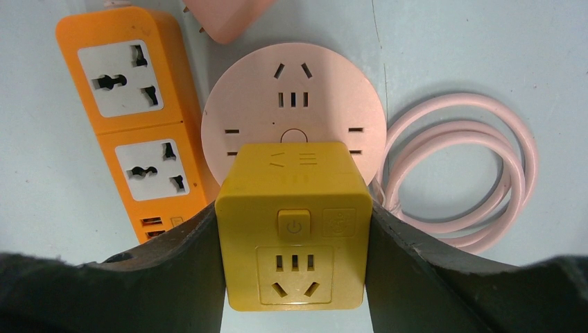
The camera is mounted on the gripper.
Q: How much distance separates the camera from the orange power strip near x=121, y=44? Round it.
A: 5 in
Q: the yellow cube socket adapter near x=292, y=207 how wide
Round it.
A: 2 in
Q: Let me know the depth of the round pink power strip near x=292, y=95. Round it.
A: 6 in
